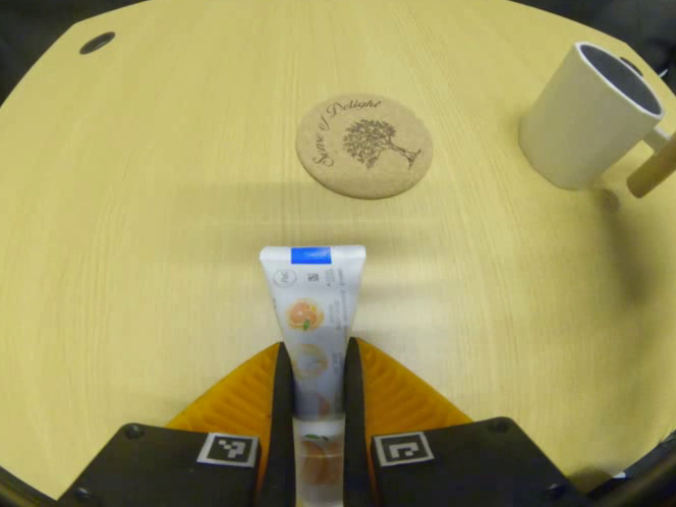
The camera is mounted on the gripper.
The width of the round cork coaster at (364, 137) is 10.0 cm.
Straight-line distance, the round cork coaster at (364, 137) to the white cup at (582, 135): 16.2 cm.
